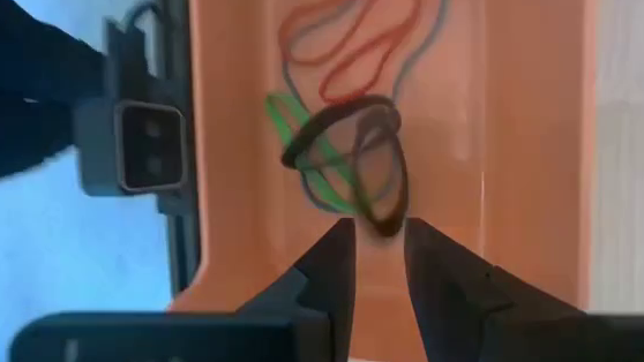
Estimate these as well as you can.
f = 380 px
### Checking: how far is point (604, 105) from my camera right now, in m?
I'd estimate 0.17 metres.

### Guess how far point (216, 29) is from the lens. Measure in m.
0.17 metres, roughly.

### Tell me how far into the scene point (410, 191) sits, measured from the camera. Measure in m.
Roughly 0.19 metres from the viewpoint.

